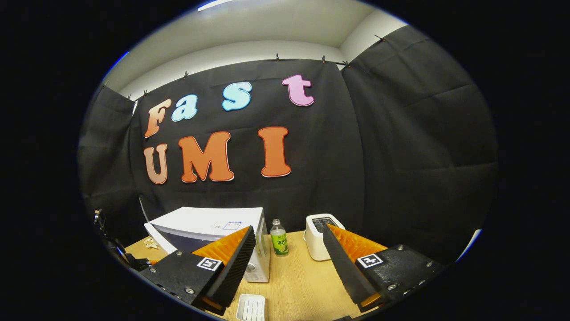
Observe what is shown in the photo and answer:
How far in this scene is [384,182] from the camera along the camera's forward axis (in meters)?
0.64

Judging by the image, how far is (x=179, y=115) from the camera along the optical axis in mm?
686

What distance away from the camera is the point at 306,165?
75.8 cm

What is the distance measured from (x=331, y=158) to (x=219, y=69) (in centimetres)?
105.2

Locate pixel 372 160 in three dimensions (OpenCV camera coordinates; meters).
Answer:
(0.507, -0.021, 0.739)

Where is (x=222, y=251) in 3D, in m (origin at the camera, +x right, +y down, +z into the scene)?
(-0.052, 0.081, 0.086)

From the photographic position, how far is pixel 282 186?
0.74 m

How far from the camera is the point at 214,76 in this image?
72.2cm

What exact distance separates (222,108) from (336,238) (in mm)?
873

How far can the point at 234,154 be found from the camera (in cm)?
71.7

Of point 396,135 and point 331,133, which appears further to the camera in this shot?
point 331,133

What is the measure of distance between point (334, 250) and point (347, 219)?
2.662 feet

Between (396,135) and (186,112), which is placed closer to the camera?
(396,135)

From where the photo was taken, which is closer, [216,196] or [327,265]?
[327,265]

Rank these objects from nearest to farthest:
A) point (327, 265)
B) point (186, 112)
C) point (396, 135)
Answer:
point (327, 265) < point (396, 135) < point (186, 112)

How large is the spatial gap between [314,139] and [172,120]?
3.097 ft

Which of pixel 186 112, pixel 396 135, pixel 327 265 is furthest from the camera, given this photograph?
pixel 186 112

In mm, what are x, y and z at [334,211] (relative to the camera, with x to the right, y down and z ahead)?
(279, 319, 764)

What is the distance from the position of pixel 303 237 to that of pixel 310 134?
0.61m

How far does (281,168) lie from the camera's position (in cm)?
74.2

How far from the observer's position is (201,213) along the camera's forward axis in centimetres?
44.2

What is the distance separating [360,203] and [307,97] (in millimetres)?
812

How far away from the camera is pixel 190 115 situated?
2.287 feet
